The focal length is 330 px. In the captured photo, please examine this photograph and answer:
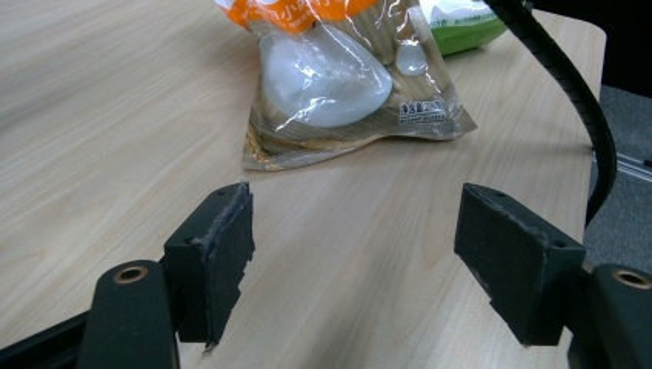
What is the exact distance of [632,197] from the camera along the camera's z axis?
100.2 centimetres

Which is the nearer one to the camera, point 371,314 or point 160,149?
point 371,314

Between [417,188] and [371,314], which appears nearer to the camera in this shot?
[371,314]

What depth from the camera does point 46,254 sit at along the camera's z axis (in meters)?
0.166

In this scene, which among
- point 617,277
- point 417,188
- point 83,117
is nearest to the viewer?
point 617,277

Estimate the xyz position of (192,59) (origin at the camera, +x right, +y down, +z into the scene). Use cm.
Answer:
(-11.1, -10.5, 27.9)

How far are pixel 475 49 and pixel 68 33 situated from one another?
372 millimetres

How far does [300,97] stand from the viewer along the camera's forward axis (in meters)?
0.201

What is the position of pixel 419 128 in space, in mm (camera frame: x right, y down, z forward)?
(61, -36, 214)

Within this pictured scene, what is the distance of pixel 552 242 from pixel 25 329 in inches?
7.82

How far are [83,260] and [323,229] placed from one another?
121 mm

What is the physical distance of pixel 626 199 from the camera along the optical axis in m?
0.996

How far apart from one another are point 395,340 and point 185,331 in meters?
0.102

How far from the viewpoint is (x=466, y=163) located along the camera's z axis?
0.214 metres

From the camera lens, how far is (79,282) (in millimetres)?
157

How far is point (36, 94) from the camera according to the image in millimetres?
244

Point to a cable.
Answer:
(568, 85)

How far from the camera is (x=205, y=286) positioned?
7.0cm
